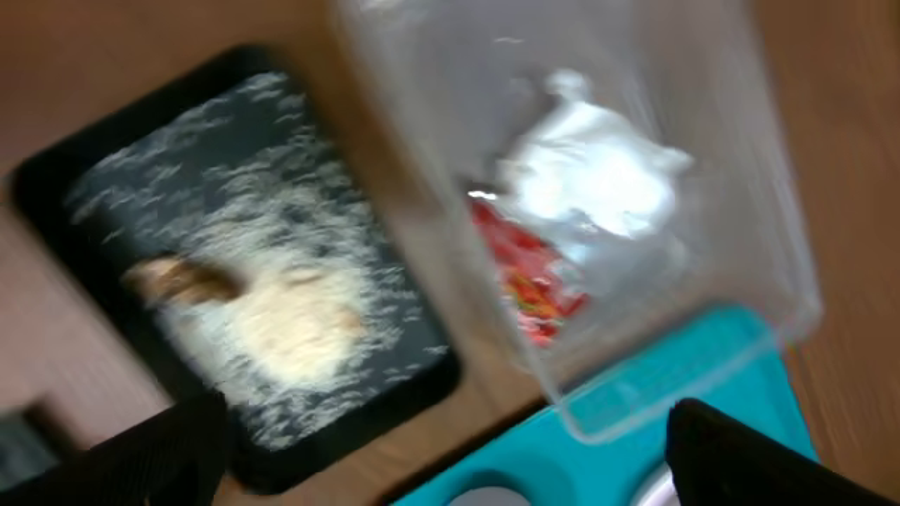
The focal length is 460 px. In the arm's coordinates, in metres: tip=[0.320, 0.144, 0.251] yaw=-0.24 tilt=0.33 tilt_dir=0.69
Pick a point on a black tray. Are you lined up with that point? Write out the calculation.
Black tray: at (99, 257)
Spot straight below the gripper: (382, 233)
Offset right in the image ≈ -0.193 m
Offset up in the image ≈ -0.012 m
Image right, in the arm's axes = (cos(yaw), sin(yaw)) = (cos(-0.24), sin(-0.24)) = (0.971, -0.238)
Image up, in the arm's axes = (-sin(yaw), cos(yaw)) = (0.238, 0.971)
Move = offset right × image right + offset up × image up = -0.193 × (0.971, -0.238) + (-0.012) × (0.238, 0.971) = (-0.190, 0.034) m
Goal = tip + move = (0.320, 0.144) + (-0.190, 0.034) = (0.130, 0.178) m
Distance to move = √((-0.190)² + 0.034²) = 0.193 m
Lined up (within 0.02 m)? 0.193 ≥ 0.02, so no
